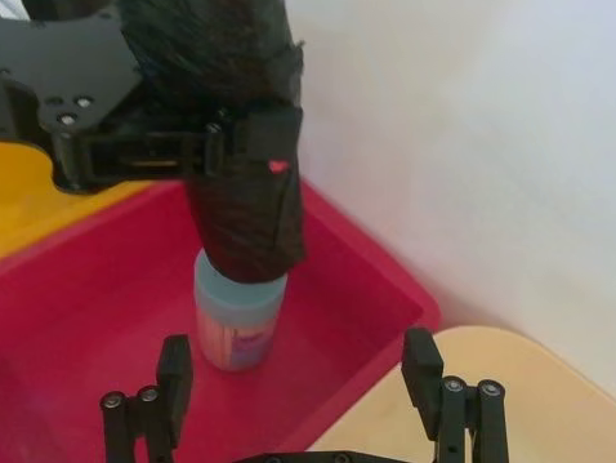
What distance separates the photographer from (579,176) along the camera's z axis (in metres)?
0.220

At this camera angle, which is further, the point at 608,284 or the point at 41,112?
the point at 608,284

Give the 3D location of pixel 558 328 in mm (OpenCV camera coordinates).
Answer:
(125, 49, 261)

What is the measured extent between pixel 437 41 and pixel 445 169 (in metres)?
0.064

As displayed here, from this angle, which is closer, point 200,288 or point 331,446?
point 331,446

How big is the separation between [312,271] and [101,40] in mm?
204

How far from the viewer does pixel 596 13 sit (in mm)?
188

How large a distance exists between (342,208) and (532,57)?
0.480 ft

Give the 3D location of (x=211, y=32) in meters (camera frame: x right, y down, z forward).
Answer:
(-0.026, -0.053, 0.134)

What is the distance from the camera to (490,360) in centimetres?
27.8

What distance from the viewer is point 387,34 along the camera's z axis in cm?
25.1

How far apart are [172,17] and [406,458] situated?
0.862 feet

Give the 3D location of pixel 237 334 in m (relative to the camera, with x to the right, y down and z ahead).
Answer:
(-0.038, 0.055, 0.269)

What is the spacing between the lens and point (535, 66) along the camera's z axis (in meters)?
0.212

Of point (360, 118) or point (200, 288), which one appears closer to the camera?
point (200, 288)

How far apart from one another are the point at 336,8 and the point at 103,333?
232mm

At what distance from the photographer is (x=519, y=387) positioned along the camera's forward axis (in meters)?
0.278

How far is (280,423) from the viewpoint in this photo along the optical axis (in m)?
0.293

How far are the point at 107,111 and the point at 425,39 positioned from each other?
0.516ft

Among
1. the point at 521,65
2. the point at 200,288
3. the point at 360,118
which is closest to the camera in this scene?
the point at 521,65

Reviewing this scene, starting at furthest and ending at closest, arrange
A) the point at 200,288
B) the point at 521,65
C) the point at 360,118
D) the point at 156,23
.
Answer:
1. the point at 360,118
2. the point at 200,288
3. the point at 521,65
4. the point at 156,23

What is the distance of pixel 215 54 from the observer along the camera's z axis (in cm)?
14.0

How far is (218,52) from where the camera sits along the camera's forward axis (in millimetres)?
139
